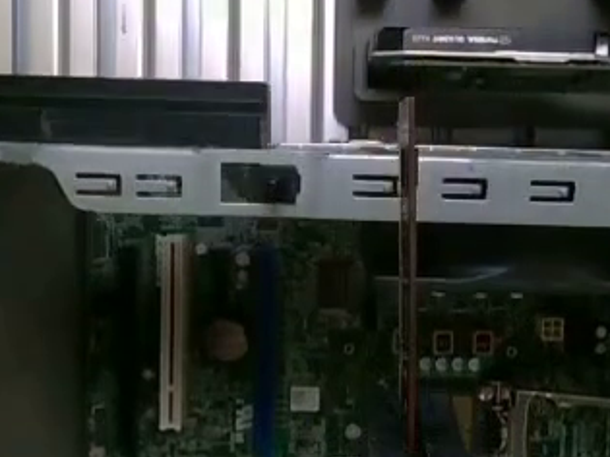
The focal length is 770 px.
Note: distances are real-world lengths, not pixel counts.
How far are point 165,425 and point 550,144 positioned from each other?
8.53 inches

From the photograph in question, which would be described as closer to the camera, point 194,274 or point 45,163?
point 45,163

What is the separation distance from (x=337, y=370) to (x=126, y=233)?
0.115m

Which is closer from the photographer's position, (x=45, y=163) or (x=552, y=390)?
(x=45, y=163)

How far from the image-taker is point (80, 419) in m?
0.361

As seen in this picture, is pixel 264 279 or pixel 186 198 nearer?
pixel 186 198

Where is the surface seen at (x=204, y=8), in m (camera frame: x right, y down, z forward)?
(-0.046, -0.102, 0.352)

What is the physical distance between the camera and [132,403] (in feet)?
1.182

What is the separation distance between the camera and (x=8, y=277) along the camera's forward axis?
11.19 inches

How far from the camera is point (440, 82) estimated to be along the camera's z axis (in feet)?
1.002

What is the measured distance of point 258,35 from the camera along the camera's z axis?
0.352 metres

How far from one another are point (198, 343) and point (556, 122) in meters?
0.194

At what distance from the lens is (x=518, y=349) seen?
1.157 ft

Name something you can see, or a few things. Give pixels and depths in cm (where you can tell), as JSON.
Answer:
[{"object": "case", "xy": [605, 190], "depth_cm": 18.7}, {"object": "motherboard", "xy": [314, 378], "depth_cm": 35.9}, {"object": "ram", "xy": [405, 289]}]

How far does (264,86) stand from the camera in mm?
222

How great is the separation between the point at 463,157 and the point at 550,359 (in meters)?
0.194

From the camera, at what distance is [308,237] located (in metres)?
0.352

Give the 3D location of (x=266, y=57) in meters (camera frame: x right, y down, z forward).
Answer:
(-0.018, -0.080, 0.353)
